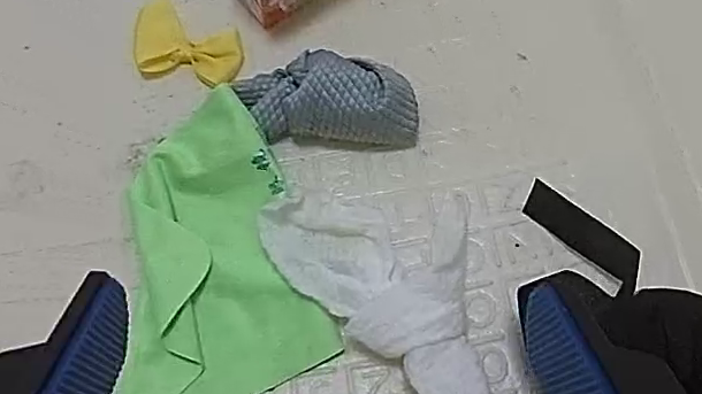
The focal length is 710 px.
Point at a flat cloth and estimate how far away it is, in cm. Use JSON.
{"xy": [212, 288], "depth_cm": 30.3}
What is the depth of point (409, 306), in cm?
26.8
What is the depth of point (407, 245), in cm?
30.6
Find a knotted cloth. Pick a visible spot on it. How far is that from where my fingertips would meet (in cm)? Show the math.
Where the fingertips would meet: pixel (330, 302), depth ≈ 12.9 cm
Knotted cloth: pixel (341, 113), depth ≈ 31.6 cm
Ahead = object depth - fingertip depth = 31.6 - 12.9 = 18.7 cm
Right of the fingertips ≈ 0.6 cm
Down from the fingertips ≈ -3.4 cm
Total distance = sqrt(ahead^2 + right^2 + down^2) = sqrt(18.7^2 + 0.6^2 + (-3.4)^2) = 19.0 cm
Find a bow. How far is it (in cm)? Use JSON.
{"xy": [185, 49], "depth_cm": 36.6}
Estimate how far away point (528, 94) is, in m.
0.340
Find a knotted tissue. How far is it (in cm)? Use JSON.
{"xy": [396, 288], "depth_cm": 27.4}
